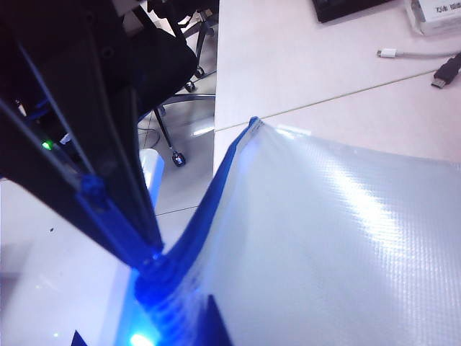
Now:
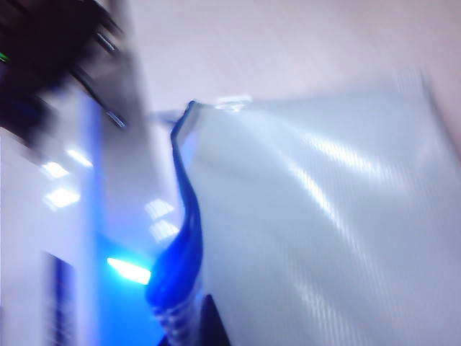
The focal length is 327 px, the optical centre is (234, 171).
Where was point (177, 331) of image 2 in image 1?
on the gripper
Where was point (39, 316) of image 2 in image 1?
out of view
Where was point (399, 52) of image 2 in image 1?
out of view
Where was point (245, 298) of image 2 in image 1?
out of view
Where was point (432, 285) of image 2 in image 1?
out of view
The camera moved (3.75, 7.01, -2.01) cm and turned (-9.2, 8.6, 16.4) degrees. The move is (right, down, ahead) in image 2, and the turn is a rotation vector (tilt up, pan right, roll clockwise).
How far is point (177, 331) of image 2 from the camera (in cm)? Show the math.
Match in image 1: it moves with the camera, so can't triangulate
Depth ≈ 7.9 cm
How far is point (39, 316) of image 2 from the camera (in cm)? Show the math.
Match in image 1: out of view, so can't triangulate
Depth ≈ 35.4 cm
